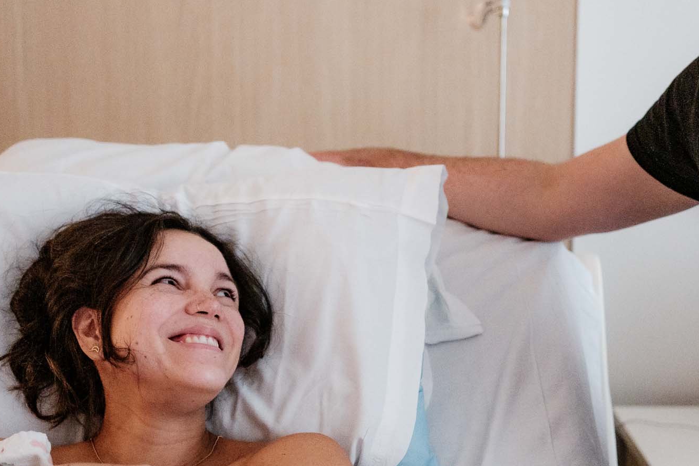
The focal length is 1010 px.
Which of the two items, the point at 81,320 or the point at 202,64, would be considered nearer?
the point at 81,320

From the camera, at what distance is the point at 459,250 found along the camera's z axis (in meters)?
1.70

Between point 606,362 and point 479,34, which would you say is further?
point 479,34

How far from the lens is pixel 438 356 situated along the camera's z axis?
1621 millimetres

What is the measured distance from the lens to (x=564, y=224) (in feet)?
5.29

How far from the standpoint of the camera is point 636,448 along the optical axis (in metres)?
2.03

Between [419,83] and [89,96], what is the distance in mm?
804

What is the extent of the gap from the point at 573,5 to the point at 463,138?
0.40 m

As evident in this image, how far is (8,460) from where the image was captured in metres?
1.28

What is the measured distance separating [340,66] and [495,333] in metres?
0.99

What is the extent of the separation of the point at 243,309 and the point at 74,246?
0.84ft

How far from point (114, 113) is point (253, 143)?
1.14ft

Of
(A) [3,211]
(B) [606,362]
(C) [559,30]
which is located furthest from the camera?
(C) [559,30]

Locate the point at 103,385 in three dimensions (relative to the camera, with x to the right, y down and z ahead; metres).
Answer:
(-0.36, 0.22, 1.50)

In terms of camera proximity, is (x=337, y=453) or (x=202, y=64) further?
(x=202, y=64)

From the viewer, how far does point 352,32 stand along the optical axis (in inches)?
94.0

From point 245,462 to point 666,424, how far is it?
1.17 m

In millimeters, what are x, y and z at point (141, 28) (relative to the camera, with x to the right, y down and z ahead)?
(-500, -491, 2434)

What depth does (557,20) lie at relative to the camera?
2.35m

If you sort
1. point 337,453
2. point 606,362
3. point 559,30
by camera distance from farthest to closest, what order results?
point 559,30, point 606,362, point 337,453

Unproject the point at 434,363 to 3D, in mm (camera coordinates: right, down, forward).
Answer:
(136, 210, 1619)

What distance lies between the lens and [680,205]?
4.87 feet

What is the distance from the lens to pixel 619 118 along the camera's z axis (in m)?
2.37
